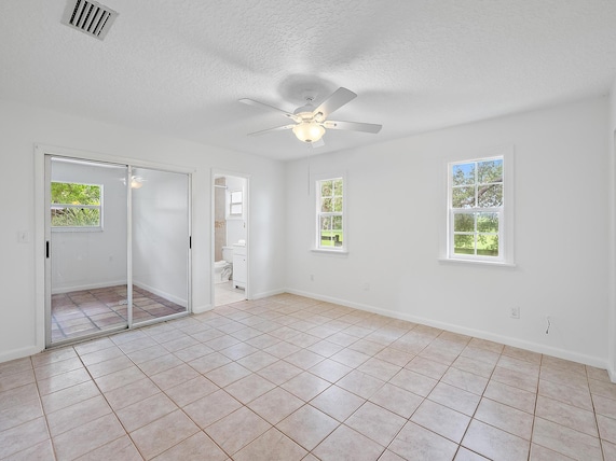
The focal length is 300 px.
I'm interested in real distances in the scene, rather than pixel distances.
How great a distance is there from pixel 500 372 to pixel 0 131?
5240 mm

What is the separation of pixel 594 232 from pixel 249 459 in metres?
3.48

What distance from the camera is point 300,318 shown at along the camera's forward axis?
14.0 ft

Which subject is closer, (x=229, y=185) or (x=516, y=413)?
(x=516, y=413)

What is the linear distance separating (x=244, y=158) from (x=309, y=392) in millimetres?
3841

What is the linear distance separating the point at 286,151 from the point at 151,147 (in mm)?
1960

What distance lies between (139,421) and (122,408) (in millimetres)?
251

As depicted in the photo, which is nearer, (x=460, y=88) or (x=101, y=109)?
(x=460, y=88)

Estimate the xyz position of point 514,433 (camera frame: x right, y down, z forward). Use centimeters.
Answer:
(134, 132, 192)

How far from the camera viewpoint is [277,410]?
7.17 feet

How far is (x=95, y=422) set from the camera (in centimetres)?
208

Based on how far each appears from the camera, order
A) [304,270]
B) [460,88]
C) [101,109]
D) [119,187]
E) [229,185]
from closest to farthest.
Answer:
[460,88]
[101,109]
[119,187]
[304,270]
[229,185]

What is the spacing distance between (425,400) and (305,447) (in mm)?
1021

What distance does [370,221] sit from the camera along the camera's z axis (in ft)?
14.7

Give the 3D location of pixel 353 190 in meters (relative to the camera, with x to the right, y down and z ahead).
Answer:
(0.72, -0.64, 4.71)

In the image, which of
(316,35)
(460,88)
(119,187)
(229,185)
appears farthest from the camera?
(229,185)

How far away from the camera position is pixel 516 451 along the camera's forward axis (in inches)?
69.5

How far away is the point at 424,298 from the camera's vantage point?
3.92m

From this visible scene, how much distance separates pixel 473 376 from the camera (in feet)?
8.61

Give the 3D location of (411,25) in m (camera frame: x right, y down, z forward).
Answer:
(0.63, -1.26, 1.82)

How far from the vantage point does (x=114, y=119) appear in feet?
11.5

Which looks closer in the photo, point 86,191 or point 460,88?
point 460,88

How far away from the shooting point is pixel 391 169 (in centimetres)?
424
